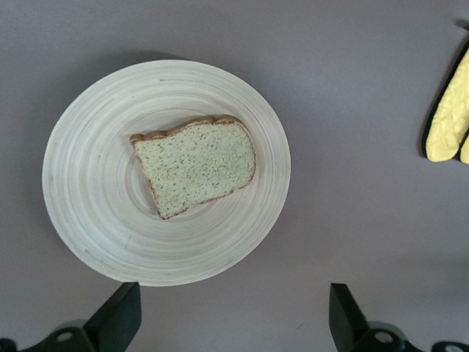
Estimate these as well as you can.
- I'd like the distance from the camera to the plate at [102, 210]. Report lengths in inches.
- 15.7 in
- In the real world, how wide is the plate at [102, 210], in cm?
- 29.7 cm
